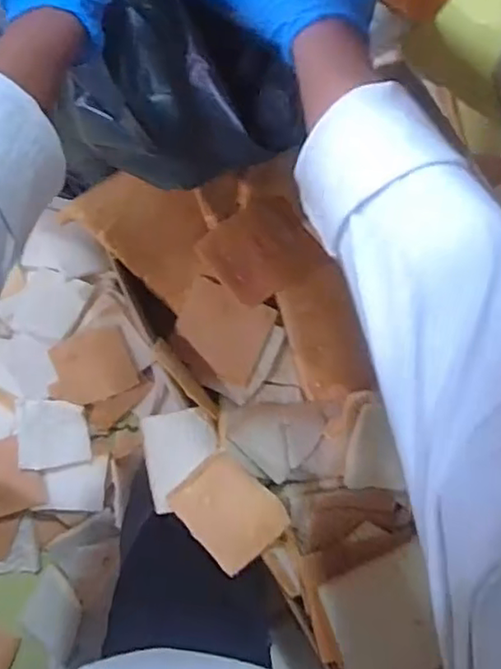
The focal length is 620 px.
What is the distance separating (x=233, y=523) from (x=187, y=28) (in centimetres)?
45.7

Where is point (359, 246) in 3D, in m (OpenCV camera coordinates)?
(0.058, -0.048, 0.339)

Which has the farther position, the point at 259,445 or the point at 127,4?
the point at 259,445

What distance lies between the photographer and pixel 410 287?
0.317 m

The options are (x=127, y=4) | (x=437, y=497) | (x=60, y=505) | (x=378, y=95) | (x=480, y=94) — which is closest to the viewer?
(x=437, y=497)

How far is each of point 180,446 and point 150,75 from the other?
37.5 centimetres

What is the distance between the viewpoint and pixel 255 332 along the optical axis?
699 millimetres

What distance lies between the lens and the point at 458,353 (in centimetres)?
29.3

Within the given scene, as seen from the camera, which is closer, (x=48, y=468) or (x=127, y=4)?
(x=127, y=4)

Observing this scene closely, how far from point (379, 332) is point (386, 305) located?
1.5cm

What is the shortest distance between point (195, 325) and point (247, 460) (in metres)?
0.157

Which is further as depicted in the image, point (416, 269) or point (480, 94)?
point (480, 94)

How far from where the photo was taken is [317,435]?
70.2 cm

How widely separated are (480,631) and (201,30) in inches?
15.05

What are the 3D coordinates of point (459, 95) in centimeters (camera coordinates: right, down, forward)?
(33.7, -38.8, 101.4)

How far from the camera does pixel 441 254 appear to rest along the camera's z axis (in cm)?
30.8

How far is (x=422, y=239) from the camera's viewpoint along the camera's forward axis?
0.315 meters

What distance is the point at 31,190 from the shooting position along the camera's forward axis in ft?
1.027

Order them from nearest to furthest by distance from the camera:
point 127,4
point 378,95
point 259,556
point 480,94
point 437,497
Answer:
point 437,497, point 378,95, point 127,4, point 259,556, point 480,94

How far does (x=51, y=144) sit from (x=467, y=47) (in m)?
0.923

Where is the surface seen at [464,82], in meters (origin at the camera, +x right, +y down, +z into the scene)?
(0.343, -0.406, 1.006)

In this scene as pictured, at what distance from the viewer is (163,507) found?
2.112 ft

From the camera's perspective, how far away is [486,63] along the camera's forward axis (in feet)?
3.384
